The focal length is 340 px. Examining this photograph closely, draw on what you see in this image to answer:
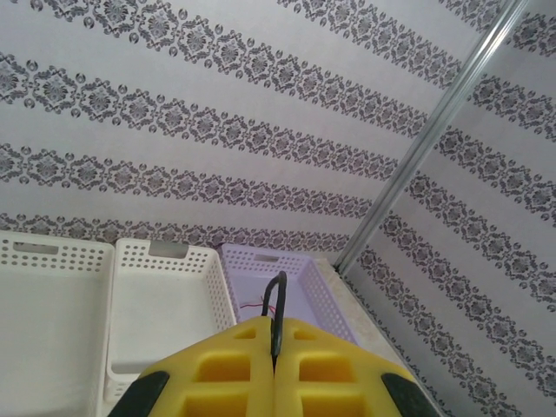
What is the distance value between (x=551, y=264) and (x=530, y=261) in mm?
34

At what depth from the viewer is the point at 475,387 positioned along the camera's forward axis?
760 mm

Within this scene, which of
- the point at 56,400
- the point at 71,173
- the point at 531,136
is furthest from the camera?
the point at 531,136

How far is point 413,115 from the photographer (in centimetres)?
84.9

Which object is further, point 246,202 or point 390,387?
point 246,202

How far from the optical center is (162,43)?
52.4 cm

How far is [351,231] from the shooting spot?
1.042 meters

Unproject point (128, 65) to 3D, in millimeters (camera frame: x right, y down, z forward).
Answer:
(-222, -224, 522)

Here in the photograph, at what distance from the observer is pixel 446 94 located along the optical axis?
2.770 ft

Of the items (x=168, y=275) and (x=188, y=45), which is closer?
(x=188, y=45)

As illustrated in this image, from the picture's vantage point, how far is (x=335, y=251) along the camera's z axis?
1.073 m

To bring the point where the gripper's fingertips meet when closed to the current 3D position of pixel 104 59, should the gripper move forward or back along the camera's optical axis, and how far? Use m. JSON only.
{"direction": "forward", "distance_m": 0.410}

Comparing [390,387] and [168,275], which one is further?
[168,275]

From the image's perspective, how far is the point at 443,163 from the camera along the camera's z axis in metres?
0.862

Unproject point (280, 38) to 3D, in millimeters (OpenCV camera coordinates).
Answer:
(14, -302, 595)

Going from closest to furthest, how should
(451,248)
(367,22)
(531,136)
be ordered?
1. (367,22)
2. (531,136)
3. (451,248)

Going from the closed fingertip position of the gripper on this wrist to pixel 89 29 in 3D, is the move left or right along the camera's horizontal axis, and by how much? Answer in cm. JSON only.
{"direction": "left", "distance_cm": 25.7}

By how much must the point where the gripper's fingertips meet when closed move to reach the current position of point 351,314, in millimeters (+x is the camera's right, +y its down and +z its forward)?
(209, 238, 811)

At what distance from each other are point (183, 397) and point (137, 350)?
602mm

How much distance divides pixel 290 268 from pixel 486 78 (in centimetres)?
65.4

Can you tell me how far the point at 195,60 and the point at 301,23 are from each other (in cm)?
20.0

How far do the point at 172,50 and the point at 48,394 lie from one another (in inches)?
21.21

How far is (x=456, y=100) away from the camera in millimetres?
829

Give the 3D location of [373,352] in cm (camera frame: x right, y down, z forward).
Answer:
(24.3, 33.9, 81.8)

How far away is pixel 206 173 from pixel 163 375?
65.5 centimetres

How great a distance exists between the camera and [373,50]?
0.689m

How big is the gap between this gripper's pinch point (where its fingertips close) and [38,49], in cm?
55.3
